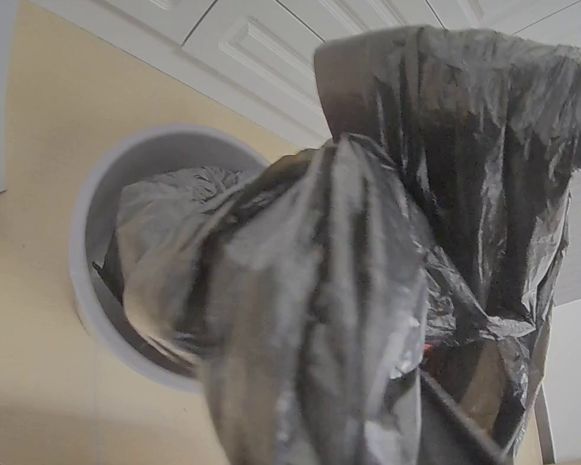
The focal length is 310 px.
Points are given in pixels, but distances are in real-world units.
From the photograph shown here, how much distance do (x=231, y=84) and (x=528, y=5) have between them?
593mm

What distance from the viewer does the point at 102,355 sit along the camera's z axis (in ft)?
1.204

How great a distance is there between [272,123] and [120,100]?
1.081 ft

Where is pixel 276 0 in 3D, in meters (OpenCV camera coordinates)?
(-0.041, -0.366, 0.421)

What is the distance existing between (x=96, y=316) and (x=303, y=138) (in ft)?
2.121

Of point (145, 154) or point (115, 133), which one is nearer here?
point (145, 154)

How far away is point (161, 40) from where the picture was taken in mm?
492

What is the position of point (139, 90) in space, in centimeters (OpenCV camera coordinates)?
(-28.7, -25.0, 52.0)

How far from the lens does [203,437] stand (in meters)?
0.403

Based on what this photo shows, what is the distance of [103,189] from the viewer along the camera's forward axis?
0.221 meters

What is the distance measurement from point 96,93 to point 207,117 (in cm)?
22.0

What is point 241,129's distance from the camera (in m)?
0.664

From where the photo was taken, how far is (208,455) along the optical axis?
0.394 metres

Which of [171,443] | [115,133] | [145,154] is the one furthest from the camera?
[115,133]

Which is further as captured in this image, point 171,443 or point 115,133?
point 115,133

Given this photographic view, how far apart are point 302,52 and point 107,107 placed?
1.148ft

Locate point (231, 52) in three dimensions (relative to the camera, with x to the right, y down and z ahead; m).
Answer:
(-0.121, -0.322, 0.517)

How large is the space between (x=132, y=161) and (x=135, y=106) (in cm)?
34.1

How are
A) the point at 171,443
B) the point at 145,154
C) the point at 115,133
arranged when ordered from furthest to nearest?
the point at 115,133 → the point at 171,443 → the point at 145,154

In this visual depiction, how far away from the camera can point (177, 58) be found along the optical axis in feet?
1.739

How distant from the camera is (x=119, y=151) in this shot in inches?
8.76

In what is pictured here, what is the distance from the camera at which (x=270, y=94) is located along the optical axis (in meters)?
0.609
